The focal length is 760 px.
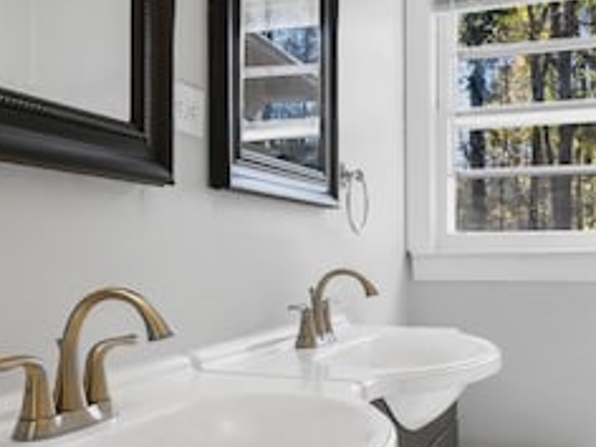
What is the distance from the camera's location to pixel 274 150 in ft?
5.78

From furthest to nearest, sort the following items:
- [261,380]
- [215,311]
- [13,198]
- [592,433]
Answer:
[592,433]
[215,311]
[261,380]
[13,198]

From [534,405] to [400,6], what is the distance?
153 cm

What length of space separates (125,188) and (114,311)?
21cm

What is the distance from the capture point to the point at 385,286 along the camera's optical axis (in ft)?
8.60

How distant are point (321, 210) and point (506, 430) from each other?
118 cm

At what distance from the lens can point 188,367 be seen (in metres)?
1.39

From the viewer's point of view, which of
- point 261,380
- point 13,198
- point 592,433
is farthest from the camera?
point 592,433

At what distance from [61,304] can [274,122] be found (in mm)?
782

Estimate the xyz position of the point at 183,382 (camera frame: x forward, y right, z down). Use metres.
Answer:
(1.29, -0.19, 0.27)

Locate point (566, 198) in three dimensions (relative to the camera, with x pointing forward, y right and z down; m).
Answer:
(2.69, 0.95, -0.09)

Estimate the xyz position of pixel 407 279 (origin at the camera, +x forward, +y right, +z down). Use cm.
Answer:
(285, 41, 21)

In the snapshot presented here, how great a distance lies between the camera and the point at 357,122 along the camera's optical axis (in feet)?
7.78

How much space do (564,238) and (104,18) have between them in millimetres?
1942

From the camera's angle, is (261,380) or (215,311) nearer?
(261,380)

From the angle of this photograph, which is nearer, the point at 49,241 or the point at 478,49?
the point at 49,241

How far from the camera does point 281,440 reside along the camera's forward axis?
3.39 ft

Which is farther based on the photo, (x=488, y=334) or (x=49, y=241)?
(x=488, y=334)

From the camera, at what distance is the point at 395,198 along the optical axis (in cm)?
276

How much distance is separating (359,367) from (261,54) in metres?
0.73

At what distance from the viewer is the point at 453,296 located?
2795 mm

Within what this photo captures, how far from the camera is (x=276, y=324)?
178cm

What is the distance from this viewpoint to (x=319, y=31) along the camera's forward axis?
2041 mm
